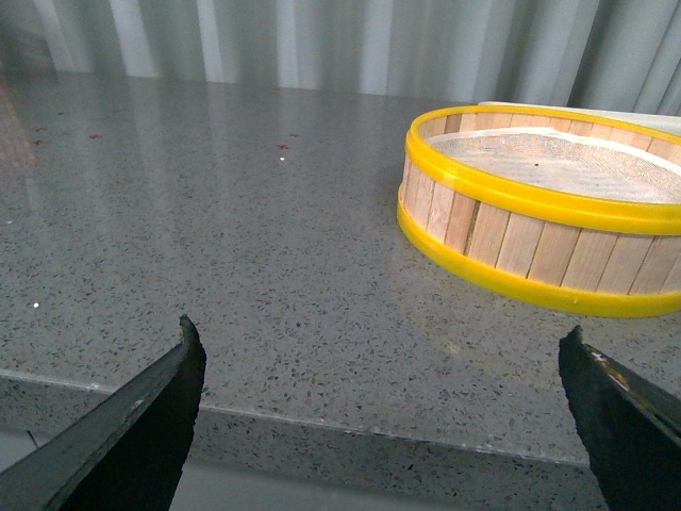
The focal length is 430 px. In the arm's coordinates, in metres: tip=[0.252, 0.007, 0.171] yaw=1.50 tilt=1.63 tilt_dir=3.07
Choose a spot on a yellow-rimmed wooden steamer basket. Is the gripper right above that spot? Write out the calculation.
Yellow-rimmed wooden steamer basket: at (543, 213)
Spot straight below the gripper: below the picture
Offset right in the picture ≈ 0.095 m
Offset up in the picture ≈ 0.121 m
Picture right, in the arm's axes = (cos(yaw), sin(yaw)) = (cos(1.50), sin(1.50)) = (0.071, 0.997)
Picture up, in the arm's axes = (-sin(yaw), cos(yaw)) = (-0.997, 0.071)
Move = offset right × picture right + offset up × picture up = 0.095 × (0.071, 0.997) + 0.121 × (-0.997, 0.071) = (-0.114, 0.103) m
New position = tip + move = (0.252, 0.007) + (-0.114, 0.103) = (0.138, 0.110) m
Distance to move = √((-0.114)² + 0.103²) = 0.154 m
Lined up (within 0.02 m)? 0.154 ≥ 0.02, so no
